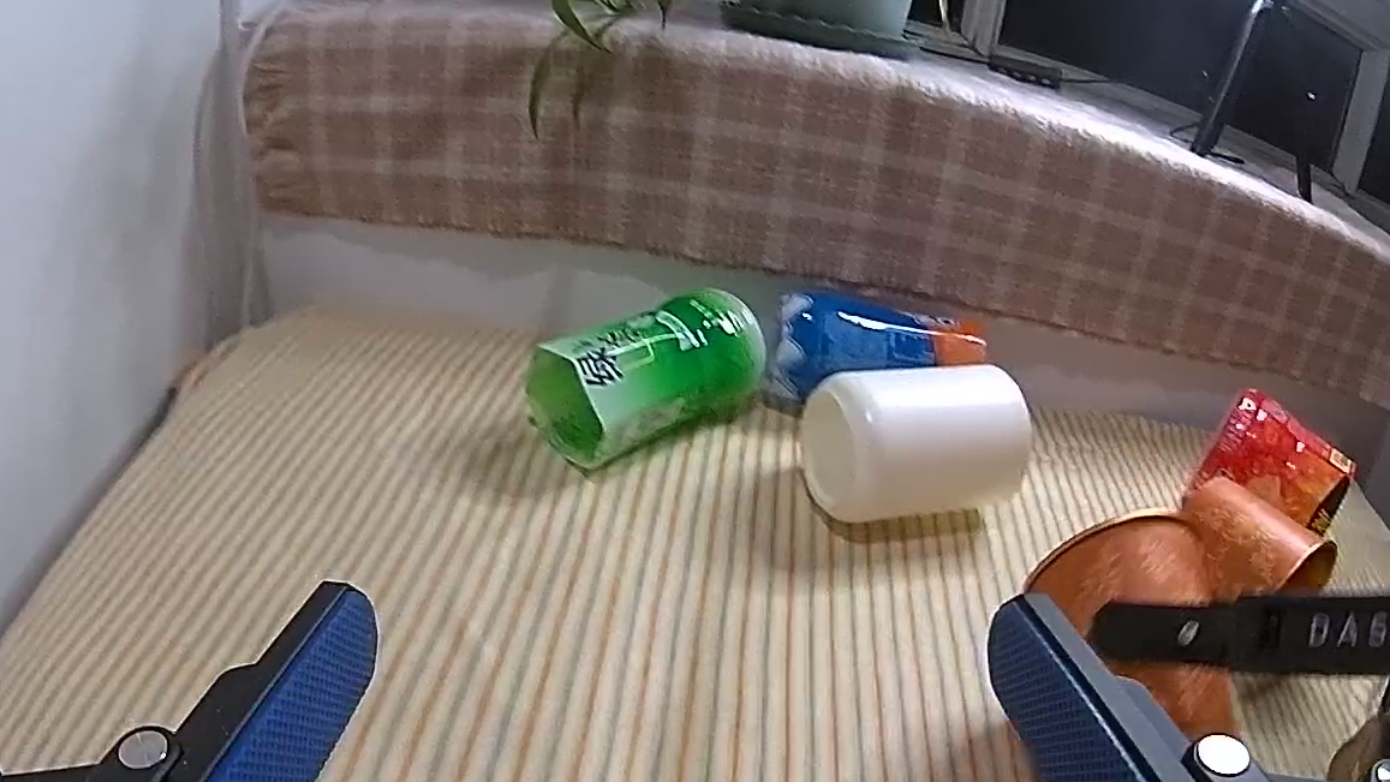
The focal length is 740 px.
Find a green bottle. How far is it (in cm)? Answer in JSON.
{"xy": [615, 387], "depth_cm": 33.9}
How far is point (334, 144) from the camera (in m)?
0.417
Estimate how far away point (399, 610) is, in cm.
27.0
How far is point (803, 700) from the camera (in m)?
0.260
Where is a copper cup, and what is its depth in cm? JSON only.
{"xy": [1263, 549], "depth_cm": 27.7}
